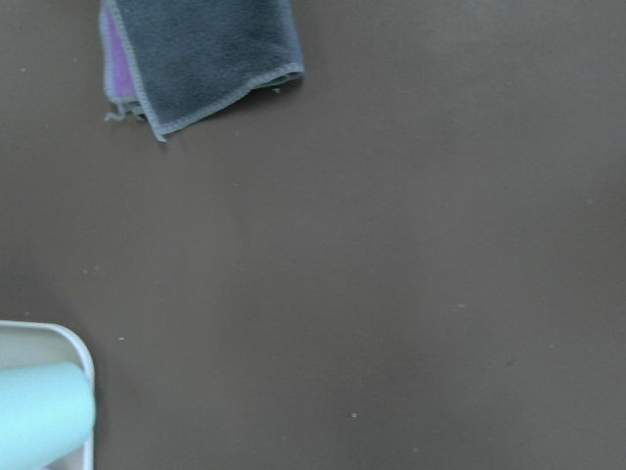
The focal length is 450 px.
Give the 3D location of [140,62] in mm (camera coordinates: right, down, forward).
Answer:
(-112, -110, 290)

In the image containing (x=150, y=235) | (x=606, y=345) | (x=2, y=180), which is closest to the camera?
(x=606, y=345)

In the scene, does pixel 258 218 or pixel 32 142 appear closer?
pixel 258 218

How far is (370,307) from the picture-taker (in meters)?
0.279

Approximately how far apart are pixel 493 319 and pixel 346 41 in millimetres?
189

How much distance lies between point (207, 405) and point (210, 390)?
0.011 meters

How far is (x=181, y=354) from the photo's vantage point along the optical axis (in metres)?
0.302

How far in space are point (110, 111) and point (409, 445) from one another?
0.291 metres

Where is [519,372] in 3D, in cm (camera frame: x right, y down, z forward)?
(12.0, 8.1, 26.3)

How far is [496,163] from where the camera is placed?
26.3 cm

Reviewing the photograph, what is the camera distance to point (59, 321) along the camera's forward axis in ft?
1.045

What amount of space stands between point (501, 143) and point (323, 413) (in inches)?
7.73

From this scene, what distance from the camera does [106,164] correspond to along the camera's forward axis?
0.308 metres

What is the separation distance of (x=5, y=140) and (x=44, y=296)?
11.5cm

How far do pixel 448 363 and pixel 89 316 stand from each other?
0.241m

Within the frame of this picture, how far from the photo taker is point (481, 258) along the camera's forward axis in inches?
10.46

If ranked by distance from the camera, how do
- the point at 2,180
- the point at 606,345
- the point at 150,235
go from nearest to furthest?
the point at 606,345 → the point at 150,235 → the point at 2,180

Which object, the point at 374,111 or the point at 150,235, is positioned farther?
the point at 150,235

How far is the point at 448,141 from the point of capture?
26.7cm

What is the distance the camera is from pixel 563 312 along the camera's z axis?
258 mm

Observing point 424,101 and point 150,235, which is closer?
point 424,101

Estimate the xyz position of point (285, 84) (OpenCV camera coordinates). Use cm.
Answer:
(-1.8, -9.3, 28.4)

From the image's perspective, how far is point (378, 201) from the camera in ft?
0.905
